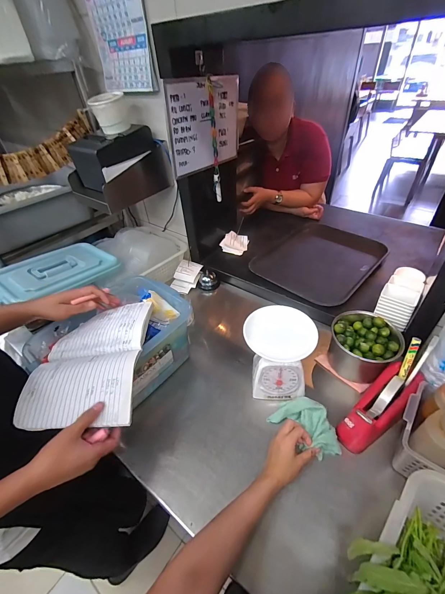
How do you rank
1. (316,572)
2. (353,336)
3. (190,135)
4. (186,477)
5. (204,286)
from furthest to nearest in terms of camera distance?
1. (204,286)
2. (190,135)
3. (353,336)
4. (186,477)
5. (316,572)

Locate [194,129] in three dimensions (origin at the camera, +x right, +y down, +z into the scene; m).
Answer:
(-0.079, -0.473, 0.764)

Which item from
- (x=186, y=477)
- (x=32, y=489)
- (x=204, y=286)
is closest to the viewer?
(x=32, y=489)

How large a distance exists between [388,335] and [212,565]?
1.892 feet

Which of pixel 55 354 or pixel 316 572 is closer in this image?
pixel 316 572

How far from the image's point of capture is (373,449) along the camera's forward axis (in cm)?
57.3

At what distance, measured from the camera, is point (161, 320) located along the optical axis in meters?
0.658

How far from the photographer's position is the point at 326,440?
0.553 m

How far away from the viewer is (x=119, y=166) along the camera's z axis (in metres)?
0.745

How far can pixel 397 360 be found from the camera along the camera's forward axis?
1.944 feet

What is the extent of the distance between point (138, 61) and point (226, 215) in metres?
0.540

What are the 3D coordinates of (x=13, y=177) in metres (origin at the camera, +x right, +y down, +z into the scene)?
(-0.584, -0.334, 0.755)

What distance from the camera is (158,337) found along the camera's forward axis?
58.3 centimetres

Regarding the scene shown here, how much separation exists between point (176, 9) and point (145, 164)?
13.64 inches

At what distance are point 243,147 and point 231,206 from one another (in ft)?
0.779

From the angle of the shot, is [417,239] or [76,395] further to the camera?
[417,239]

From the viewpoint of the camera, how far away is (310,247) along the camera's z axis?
3.573ft

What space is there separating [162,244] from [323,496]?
2.745 feet

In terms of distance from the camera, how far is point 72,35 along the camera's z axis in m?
0.743

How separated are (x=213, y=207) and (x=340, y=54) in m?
1.697

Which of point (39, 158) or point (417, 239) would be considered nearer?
point (39, 158)

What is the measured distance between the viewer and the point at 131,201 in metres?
0.829

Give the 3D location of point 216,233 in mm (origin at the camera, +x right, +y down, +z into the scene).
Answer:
(-23, -256, 1098)
